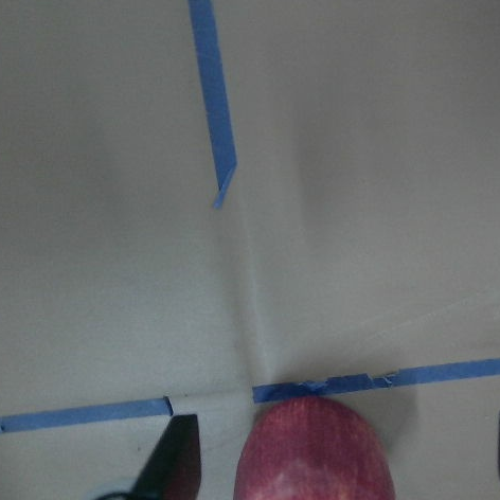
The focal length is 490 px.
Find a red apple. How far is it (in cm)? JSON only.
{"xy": [310, 449], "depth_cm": 21.0}
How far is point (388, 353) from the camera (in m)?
0.247
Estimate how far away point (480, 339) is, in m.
0.246
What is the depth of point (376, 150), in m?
0.217
